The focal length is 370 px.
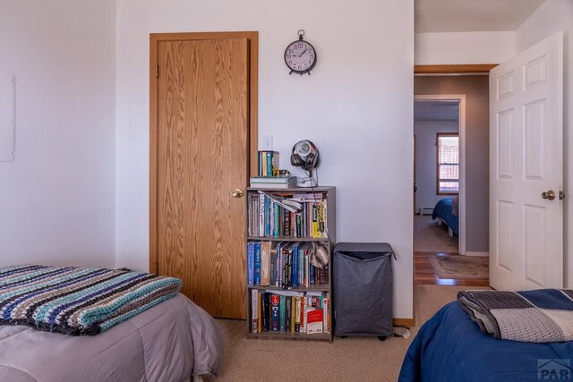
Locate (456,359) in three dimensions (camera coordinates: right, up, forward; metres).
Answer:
(0.47, -0.47, 1.02)

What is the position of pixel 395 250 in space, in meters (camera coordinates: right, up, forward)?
(0.76, -0.42, 2.55)

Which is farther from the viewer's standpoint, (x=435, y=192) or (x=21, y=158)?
(x=435, y=192)

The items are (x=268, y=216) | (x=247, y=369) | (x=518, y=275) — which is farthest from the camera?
(x=518, y=275)

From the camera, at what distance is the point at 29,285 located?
133 cm

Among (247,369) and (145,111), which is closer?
(247,369)

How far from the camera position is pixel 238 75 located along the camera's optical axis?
2.62 meters

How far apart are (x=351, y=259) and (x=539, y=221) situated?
1479mm

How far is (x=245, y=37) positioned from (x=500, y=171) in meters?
2.40

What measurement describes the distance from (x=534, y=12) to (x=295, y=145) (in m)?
2.23

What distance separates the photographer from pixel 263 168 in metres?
2.48

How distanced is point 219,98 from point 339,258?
1401 mm

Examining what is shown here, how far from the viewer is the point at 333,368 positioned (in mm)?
1985

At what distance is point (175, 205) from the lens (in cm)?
271

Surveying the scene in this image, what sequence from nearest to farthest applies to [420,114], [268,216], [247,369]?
[247,369] → [268,216] → [420,114]

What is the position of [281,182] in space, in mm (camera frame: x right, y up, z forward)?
(-31, 56, 2305)

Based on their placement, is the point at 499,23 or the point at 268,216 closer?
the point at 268,216

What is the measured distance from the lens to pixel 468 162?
15.7ft

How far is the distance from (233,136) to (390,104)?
1131mm

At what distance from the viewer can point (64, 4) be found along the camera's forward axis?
7.56ft

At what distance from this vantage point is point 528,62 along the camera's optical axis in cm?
275

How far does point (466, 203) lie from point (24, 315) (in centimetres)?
484

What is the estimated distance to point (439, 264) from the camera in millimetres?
4367
